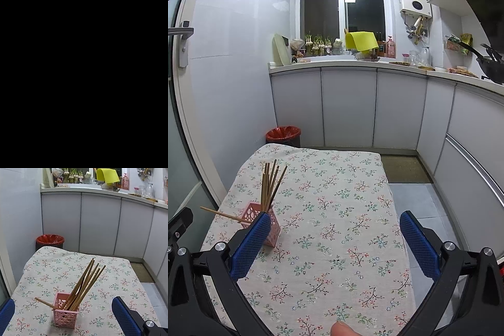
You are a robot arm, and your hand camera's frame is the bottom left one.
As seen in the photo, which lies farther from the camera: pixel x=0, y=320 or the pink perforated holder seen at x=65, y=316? pink perforated holder seen at x=65, y=316
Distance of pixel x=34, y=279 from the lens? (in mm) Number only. 533
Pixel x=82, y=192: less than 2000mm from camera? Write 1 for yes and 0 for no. 1
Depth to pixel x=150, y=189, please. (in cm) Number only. 137.8
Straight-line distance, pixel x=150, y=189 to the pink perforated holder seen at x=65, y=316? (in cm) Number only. 184.6
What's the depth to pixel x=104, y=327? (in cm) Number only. 35.1
